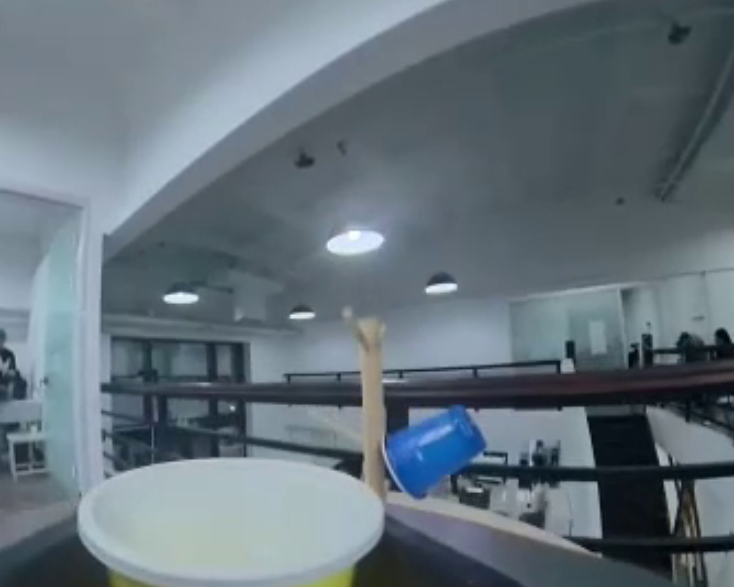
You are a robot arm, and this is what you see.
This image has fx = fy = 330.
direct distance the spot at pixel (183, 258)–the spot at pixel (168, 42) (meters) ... 3.69
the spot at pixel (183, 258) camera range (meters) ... 5.00
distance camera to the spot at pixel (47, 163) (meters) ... 1.62
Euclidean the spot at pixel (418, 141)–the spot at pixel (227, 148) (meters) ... 2.62
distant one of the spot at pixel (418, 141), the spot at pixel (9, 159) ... spot at pixel (418, 141)
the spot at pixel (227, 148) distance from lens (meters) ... 1.51
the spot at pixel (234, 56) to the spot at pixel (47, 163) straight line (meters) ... 1.59
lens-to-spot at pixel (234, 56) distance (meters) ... 1.55
